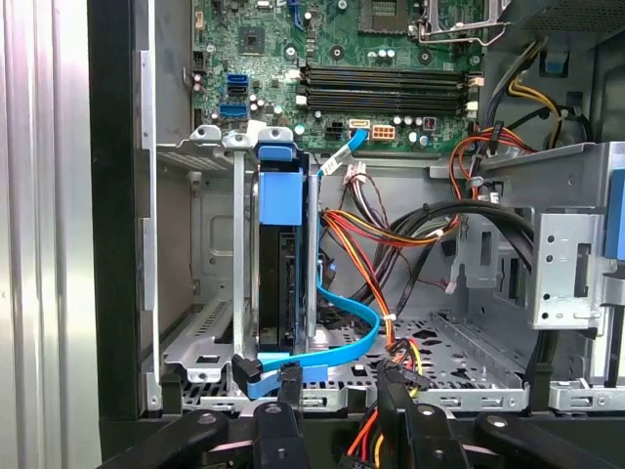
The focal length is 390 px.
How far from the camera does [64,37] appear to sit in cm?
33.5

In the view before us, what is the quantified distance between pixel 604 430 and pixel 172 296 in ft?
0.898

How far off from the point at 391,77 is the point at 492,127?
0.094 meters

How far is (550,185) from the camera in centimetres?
24.3

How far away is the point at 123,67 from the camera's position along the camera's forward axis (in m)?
0.171

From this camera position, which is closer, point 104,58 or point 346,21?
point 104,58

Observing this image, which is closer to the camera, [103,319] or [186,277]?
[103,319]

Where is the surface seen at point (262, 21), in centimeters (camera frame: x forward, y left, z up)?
(32.5, 4.2, 18.4)

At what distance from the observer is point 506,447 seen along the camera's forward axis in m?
0.099

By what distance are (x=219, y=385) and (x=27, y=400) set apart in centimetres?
27.3

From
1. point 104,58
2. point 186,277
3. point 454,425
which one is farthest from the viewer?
point 186,277

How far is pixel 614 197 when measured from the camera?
194mm

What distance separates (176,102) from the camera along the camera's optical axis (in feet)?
0.947

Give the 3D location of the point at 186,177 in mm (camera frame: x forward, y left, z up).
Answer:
(329, 108, 53)

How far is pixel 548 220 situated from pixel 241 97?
0.250 m

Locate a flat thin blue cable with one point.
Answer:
(357,348)

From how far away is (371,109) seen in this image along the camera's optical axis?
1.081ft

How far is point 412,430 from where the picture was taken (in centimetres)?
9.9
